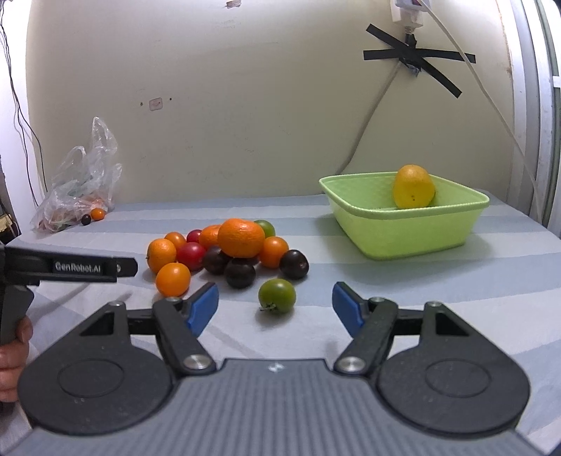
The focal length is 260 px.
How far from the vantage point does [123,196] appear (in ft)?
1.841

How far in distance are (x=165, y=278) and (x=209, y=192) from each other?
0.332 m

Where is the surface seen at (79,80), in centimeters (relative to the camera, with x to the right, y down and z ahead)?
(-49.8, -37.2, 45.1)

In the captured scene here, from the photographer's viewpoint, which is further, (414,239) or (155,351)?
(414,239)

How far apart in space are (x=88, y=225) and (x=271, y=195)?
391mm

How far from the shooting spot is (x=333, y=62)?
1.229ft

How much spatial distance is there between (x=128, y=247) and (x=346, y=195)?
1.017ft

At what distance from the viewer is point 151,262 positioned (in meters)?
0.244

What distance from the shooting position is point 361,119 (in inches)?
16.11

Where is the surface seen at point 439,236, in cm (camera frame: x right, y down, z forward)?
(15.7, 0.9, 21.3)

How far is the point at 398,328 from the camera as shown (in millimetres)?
83

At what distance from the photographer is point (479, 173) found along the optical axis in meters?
0.394

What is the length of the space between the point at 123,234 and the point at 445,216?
0.431m

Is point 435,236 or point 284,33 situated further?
point 284,33

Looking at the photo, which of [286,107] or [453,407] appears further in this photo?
[286,107]

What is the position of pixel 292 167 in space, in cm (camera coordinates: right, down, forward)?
(3.2, -10.8, 46.9)

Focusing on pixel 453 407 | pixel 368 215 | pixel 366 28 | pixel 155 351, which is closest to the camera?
pixel 453 407

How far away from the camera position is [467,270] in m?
0.192

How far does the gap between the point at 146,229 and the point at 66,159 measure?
0.338m

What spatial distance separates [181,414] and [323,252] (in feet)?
0.770

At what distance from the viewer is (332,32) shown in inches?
13.76

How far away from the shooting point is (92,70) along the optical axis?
43.6 centimetres

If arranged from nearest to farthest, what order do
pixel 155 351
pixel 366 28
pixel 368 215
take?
pixel 155 351, pixel 368 215, pixel 366 28
